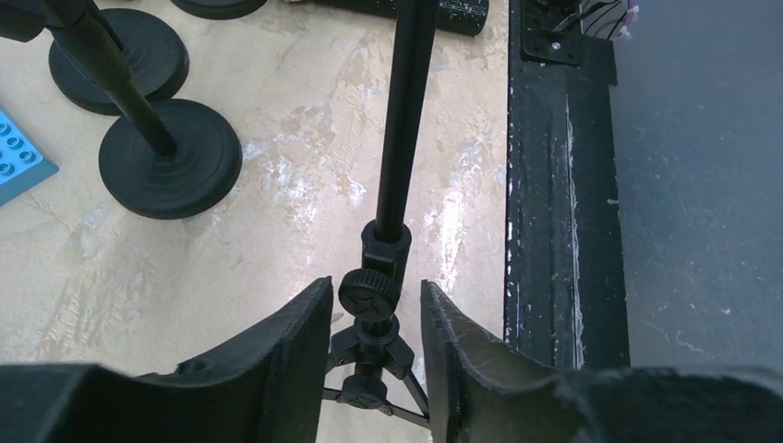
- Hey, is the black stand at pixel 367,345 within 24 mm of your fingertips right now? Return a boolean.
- False
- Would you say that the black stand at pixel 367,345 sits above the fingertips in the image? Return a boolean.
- False
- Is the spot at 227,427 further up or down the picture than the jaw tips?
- Down
